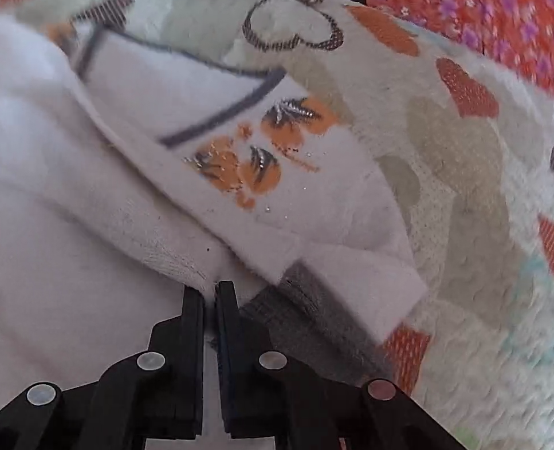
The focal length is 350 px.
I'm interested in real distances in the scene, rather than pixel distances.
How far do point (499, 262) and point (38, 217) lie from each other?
0.33m

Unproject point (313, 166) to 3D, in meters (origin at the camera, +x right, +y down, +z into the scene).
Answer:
(0.024, -0.038, 0.227)

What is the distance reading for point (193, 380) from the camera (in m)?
0.07

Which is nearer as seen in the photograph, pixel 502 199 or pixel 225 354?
pixel 225 354

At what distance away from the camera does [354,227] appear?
0.21 meters

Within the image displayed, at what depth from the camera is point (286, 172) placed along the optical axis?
8.66 inches

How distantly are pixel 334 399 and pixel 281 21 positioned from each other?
34.0cm

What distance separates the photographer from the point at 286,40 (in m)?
0.30

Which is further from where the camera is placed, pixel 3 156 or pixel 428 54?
pixel 428 54

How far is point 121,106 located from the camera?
0.750ft

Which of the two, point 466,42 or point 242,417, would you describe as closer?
point 242,417

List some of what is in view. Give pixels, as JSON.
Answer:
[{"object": "pale pink small garment", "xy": [26, 240]}, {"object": "grey ribbed cuff", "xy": [318, 308]}]

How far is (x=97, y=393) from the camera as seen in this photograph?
5.9cm

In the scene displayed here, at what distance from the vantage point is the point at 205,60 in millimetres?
263

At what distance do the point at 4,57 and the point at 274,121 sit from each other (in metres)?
0.25

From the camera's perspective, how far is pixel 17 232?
158mm

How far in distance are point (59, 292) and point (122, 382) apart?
0.11 m

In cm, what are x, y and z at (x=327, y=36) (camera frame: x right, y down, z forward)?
(5.8, -18.4, 31.4)
